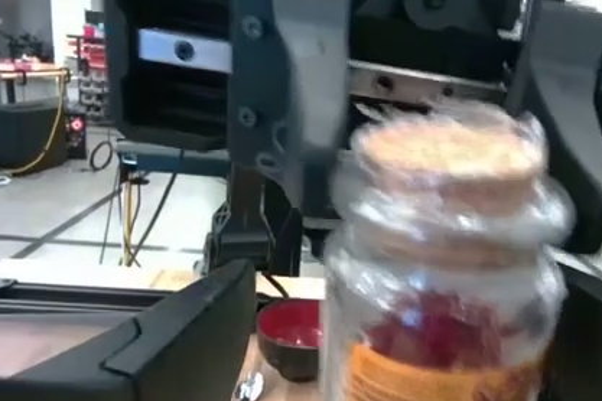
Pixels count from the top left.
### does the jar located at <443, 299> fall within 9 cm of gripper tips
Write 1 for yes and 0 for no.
1

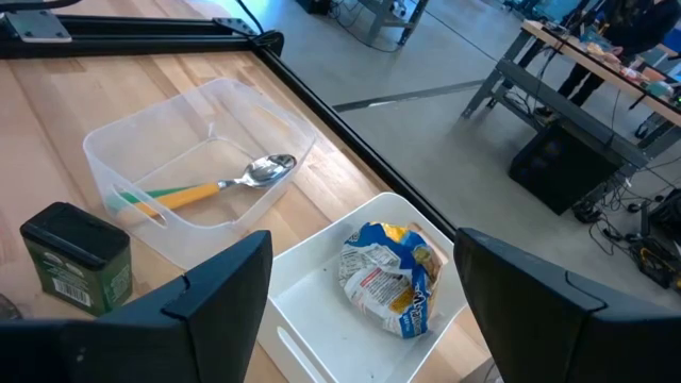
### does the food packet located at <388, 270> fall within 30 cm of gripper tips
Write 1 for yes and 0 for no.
1

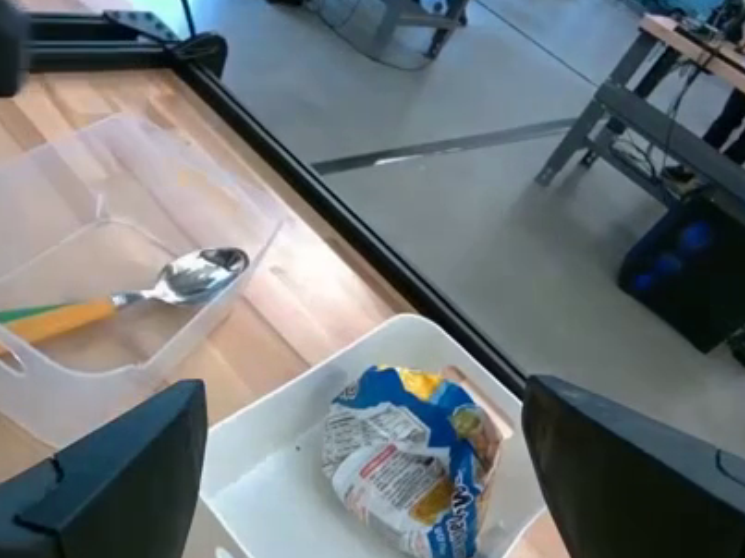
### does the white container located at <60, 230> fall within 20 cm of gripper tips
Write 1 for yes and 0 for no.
0

